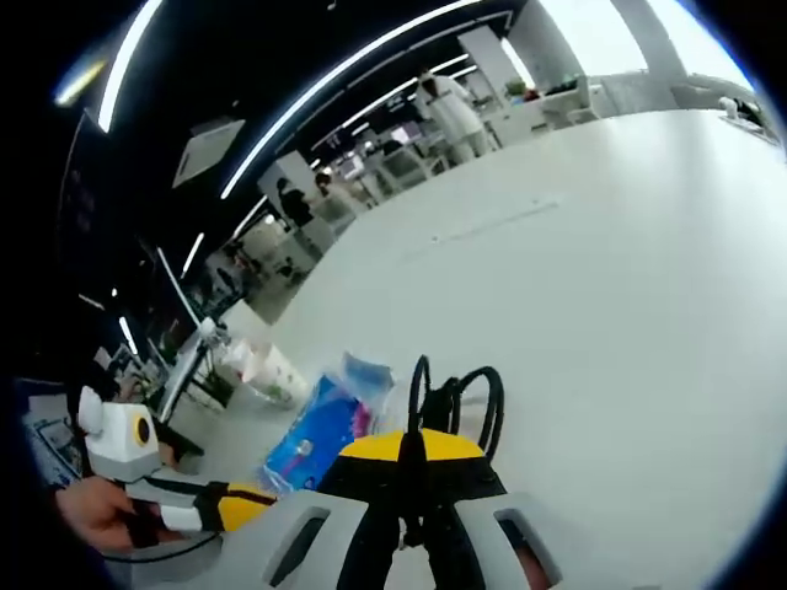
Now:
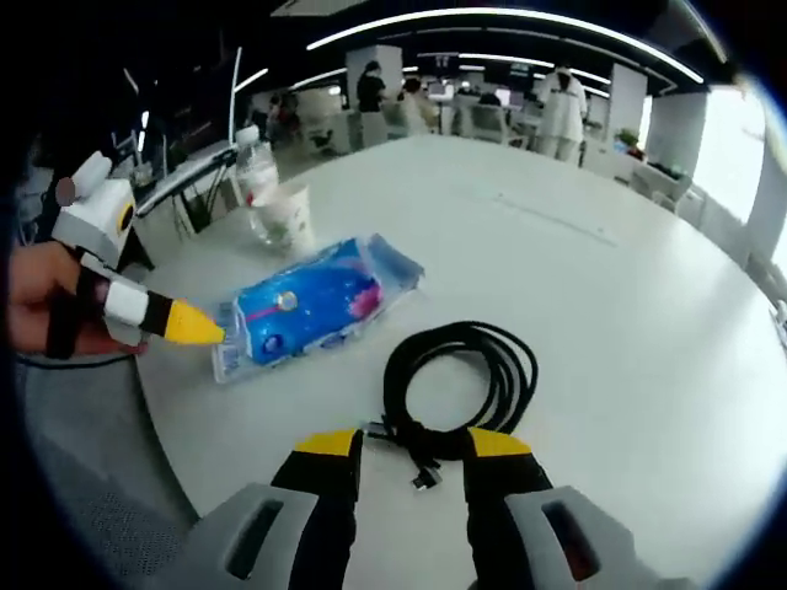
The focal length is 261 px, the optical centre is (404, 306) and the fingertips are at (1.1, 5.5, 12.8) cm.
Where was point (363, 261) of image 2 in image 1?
[341, 388]
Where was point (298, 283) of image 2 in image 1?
[306, 429]
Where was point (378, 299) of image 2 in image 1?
[366, 413]
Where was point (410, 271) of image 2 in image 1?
[381, 374]
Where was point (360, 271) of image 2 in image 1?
[343, 397]
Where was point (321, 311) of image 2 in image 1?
[332, 443]
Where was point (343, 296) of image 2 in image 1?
[343, 422]
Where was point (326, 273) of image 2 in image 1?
[320, 411]
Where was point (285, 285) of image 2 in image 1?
[299, 436]
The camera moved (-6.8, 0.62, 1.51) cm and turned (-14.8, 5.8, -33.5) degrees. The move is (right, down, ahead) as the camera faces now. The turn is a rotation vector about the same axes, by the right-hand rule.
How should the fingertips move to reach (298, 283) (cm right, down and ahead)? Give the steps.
Same point in image 1: (306, 429)
Lens distortion: too large to triangulate
Depth by eye ≈ 22.9 cm
Right of the camera ≈ -10.0 cm
Down from the camera ≈ -2.1 cm
Offset = (right, down, depth) − fingertips = (-10.0, -2.1, 22.9) − (1.1, 5.5, 12.8) = (-11.1, -7.6, 10.1) cm
Would closing now pinch that exact spot? no
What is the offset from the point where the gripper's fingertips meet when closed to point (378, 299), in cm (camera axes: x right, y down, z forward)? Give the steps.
Same point in image 1: (366, 413)
Lens distortion: too large to triangulate
Depth by eye ≈ 22.6 cm
Right of the camera = (x − centre x) × depth / focal length = (378 − 404) × 22.6 / 261 = -2.3 cm
Down from the camera = (y − centre y) × depth / focal length = (299 − 306) × 22.6 / 261 = -0.6 cm
Offset = (right, down, depth) − fingertips = (-2.3, -0.6, 22.6) − (1.1, 5.5, 12.8) = (-3.4, -6.1, 9.8) cm
Would closing now pinch that exact spot? no
